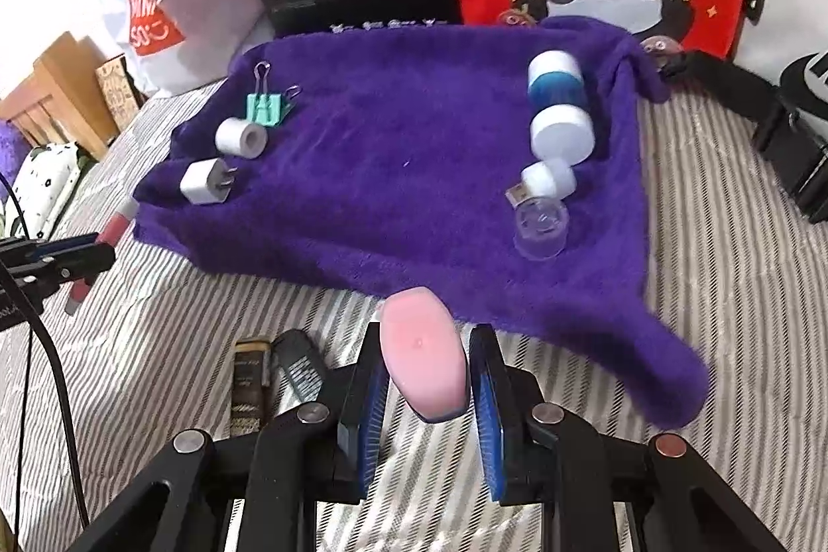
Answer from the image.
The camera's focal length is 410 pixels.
the eraser at [423, 354] distance from the towel at [398, 150] (centimeters) = 19
far object the eraser at [423, 354] vs the towel = towel
width of the eraser at [423, 354] in scene (centimeters) = 2
